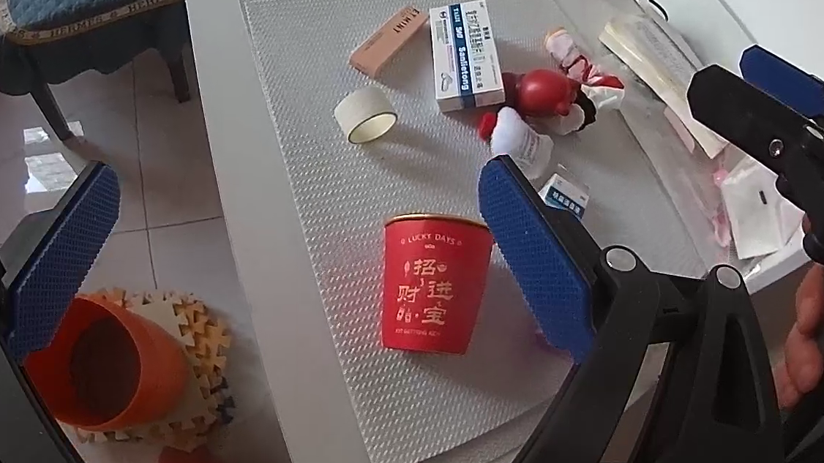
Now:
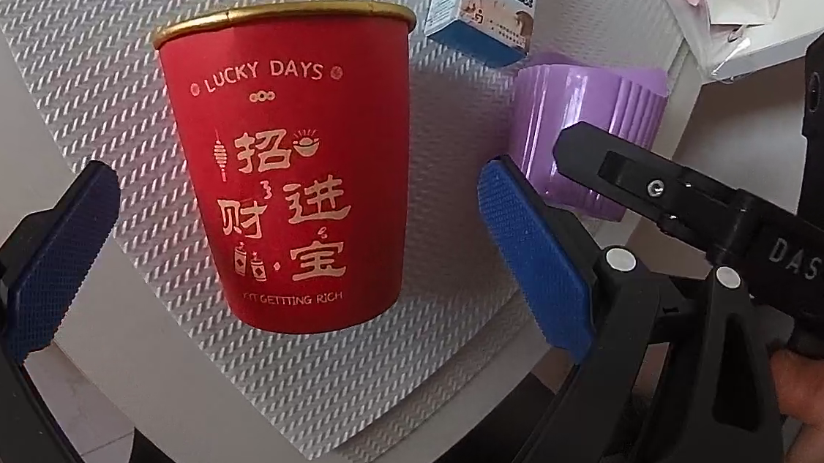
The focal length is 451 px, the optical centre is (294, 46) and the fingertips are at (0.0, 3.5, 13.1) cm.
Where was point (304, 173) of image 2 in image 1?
[438, 278]
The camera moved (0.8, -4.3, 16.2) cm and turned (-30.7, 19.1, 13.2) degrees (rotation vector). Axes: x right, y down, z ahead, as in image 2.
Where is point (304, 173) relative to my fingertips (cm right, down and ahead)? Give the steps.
In image 1: (438, 278)
Lens distortion: too large to triangulate
Depth ≈ 9.5 cm
Right of the camera = (x - centre x) * depth / focal length = (304 - 294) * 9.5 / 451 = 0.2 cm
Down from the camera = (y - centre y) * depth / focal length = (173 - 46) * 9.5 / 451 = 2.7 cm
Offset = (right, down, depth) - fingertips = (0.2, 2.7, 9.5) - (0.0, 3.5, 13.1) = (0.2, -0.8, -3.6) cm
If I closed now, would that point be between the fingertips? maybe
